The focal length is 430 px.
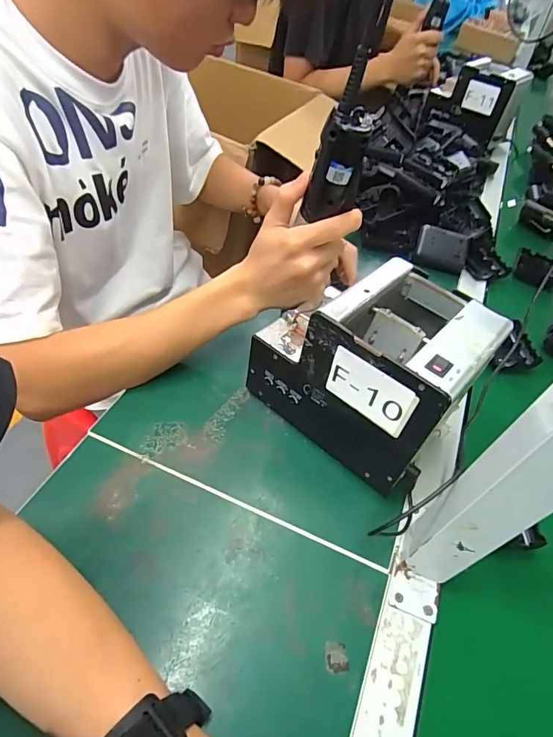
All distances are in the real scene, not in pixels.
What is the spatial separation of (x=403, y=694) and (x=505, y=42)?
7.284 feet

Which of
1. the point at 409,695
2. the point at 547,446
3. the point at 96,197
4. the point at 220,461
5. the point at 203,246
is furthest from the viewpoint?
the point at 203,246

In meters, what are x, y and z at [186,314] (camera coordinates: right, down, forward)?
(-0.088, -0.050, 0.437)

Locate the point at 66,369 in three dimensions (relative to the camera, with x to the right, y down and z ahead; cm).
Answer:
(-19.7, 0.4, 41.2)

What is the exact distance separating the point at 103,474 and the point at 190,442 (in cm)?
8.2

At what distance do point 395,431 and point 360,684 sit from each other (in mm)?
188

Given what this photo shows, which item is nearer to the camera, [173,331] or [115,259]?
[173,331]

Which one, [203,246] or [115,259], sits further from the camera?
[203,246]

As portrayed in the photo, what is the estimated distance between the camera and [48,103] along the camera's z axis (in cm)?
43.5

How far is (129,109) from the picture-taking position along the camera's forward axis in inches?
20.32

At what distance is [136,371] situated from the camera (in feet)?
1.427

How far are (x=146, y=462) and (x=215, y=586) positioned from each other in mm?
129

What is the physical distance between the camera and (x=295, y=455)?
42.2 cm

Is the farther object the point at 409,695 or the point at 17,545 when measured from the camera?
the point at 409,695

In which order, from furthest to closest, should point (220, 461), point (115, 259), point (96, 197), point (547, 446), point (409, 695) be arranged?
1. point (115, 259)
2. point (96, 197)
3. point (220, 461)
4. point (409, 695)
5. point (547, 446)

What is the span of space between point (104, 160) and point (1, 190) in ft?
0.460

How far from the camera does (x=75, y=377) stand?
416 mm

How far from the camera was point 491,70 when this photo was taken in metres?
1.013

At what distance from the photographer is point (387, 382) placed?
1.076ft

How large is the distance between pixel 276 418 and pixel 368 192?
18.42 inches

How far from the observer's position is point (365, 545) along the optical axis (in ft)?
1.197

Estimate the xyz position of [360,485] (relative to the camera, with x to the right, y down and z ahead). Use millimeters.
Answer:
(81, 114, 403)

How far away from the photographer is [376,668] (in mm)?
302
